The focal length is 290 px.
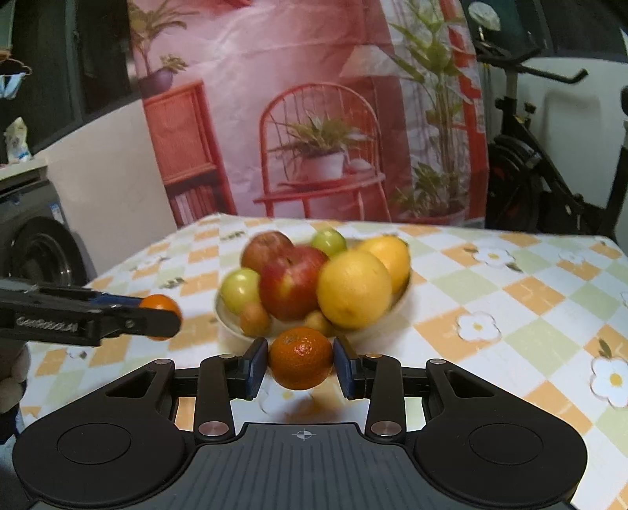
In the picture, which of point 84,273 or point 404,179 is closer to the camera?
point 404,179

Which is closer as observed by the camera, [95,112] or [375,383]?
[375,383]

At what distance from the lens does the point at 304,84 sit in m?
0.784

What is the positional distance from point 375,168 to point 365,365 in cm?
97.1

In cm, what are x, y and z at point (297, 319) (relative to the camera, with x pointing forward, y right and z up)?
(25.0, -0.3, -3.9)

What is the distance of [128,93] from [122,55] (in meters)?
0.241

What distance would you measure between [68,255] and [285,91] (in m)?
1.124

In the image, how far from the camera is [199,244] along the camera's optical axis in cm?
53.5

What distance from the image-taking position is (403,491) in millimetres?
38

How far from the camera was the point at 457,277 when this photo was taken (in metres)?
0.282

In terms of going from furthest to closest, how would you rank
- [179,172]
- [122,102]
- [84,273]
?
1. [84,273]
2. [122,102]
3. [179,172]

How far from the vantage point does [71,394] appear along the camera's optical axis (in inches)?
8.48

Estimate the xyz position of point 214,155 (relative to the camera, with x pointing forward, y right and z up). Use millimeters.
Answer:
(839, -271, 374)

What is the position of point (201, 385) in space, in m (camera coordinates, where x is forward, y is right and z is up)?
(0.077, -0.028, -0.032)

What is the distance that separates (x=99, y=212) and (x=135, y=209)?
0.197 metres

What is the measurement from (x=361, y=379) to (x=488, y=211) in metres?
1.386

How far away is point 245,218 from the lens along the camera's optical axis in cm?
63.0

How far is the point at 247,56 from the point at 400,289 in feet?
2.843

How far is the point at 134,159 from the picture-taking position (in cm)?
104.4

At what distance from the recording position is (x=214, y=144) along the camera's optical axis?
82.3 cm

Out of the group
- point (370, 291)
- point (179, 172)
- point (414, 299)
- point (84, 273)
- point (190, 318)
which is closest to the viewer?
point (370, 291)

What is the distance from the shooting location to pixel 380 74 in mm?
796

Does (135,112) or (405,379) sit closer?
(405,379)
